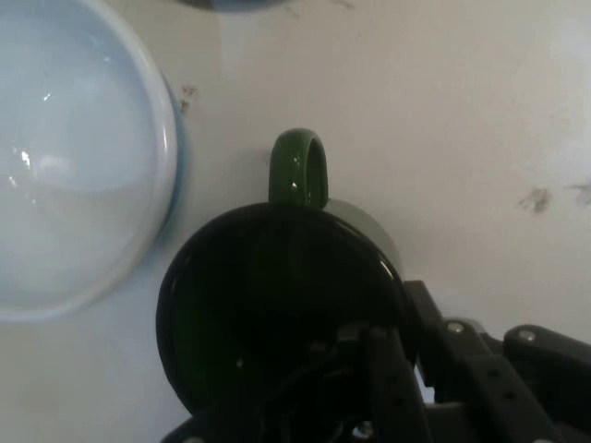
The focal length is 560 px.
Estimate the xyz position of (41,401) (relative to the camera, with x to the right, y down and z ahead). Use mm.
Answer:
(-138, 98, 305)

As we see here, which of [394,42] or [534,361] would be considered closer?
[534,361]

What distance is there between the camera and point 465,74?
0.253 meters

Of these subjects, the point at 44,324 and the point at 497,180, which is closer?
the point at 497,180

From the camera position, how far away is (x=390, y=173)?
26.2 centimetres

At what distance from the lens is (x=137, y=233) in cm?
22.3

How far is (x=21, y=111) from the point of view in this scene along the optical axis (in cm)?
27.9

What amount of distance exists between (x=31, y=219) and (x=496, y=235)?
225 millimetres

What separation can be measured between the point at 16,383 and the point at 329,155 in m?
0.211

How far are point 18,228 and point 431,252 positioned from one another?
202mm

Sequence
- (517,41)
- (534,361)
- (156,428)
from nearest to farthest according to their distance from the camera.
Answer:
(534,361), (517,41), (156,428)

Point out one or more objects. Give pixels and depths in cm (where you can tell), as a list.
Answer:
- green mug [277,305]
- bowl [74,166]: 28.3 cm

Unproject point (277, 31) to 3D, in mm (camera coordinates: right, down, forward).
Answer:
(-9, -90, 267)

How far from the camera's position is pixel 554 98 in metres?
0.247

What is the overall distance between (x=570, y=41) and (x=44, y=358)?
0.301 m

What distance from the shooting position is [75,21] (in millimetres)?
235

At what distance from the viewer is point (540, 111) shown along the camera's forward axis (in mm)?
248

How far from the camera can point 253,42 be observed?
26.9 cm
